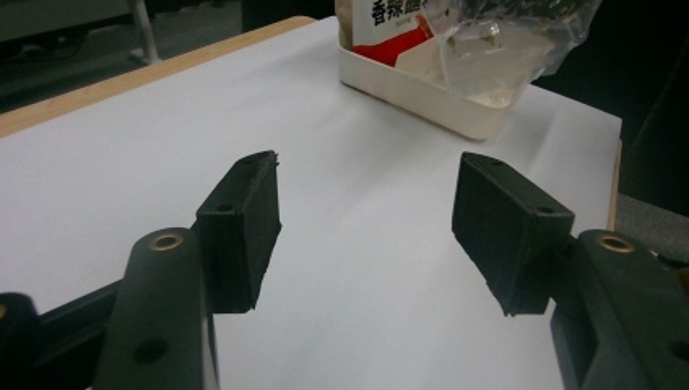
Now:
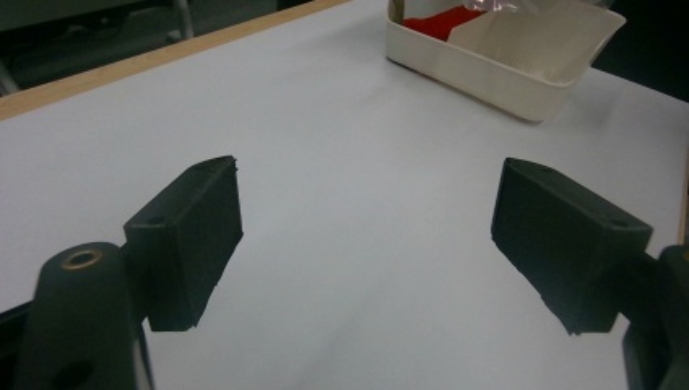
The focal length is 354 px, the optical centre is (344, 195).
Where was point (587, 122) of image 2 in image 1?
[528, 138]
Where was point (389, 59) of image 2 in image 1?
[343, 82]
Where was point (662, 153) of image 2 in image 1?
[593, 165]
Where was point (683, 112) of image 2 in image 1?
[612, 126]
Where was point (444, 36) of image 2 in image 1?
[392, 62]
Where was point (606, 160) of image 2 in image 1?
[544, 174]
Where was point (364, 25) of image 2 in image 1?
[320, 48]
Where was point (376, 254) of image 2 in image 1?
[326, 278]
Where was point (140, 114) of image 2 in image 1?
[92, 147]
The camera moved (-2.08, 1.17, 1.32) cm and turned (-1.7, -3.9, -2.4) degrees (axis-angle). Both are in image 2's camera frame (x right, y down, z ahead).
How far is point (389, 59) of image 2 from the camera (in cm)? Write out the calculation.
Same point in image 1: (343, 82)
Lens distortion: small
Without the rotation = (343, 82) rotated by (1.7, 3.9, 2.4) degrees = (372, 71)
Shift in x = 372 − 389 = -17 px
Pixels from centre = 372 − 344 = 28 px
Depth = (focal length × move right − pixels from centre × move ahead) ÷ shift = (354 × (-2.08) − 28 × 1.32) ÷ (-17) = (-736.32 − 36.96) ÷ (-17) = -773.28 ÷ (-17) = 45.5 cm
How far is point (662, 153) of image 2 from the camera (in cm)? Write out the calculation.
Same point in image 1: (593, 165)
Lens distortion: small
Without the rotation = (593, 165) rotated by (1.7, 3.9, 2.4) degrees = (633, 164)
Shift in x = 633 − 662 = -29 px
Pixels from centre = 633 − 344 = 289 px
Depth = (focal length × move right − pixels from centre × move ahead) ÷ shift = (354 × (-2.08) − 289 × 1.32) ÷ (-29) = (-736.32 − 381.48) ÷ (-29) = -1117.8 ÷ (-29) = 38.5 cm
